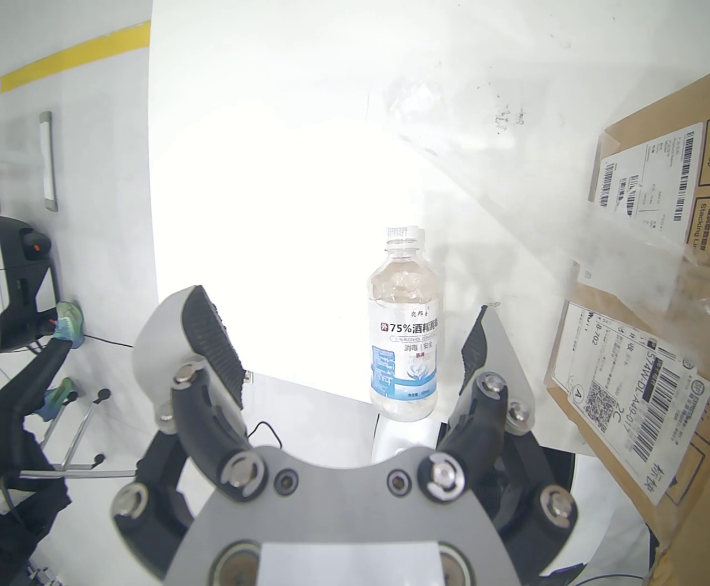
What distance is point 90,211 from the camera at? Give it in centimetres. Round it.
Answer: 120 cm
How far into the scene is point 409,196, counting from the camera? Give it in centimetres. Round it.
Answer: 26 cm
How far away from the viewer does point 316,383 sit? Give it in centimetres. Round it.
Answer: 34 cm
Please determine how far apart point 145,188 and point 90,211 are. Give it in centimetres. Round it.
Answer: 40 cm
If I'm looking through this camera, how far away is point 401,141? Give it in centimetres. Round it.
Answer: 25 cm
